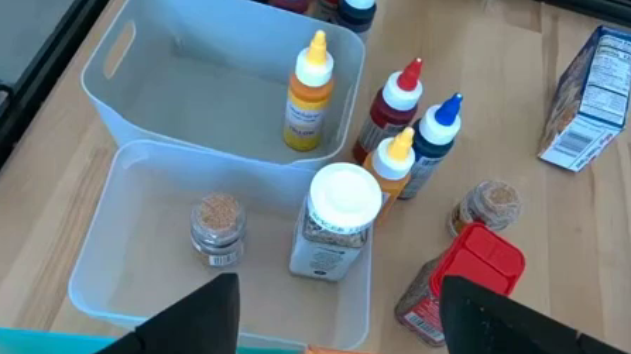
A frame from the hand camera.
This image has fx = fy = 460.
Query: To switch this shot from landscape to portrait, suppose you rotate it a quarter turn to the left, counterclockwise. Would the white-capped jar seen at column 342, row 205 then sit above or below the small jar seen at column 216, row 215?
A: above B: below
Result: A
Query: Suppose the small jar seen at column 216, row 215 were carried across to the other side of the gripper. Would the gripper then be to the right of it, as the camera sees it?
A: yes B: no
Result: B
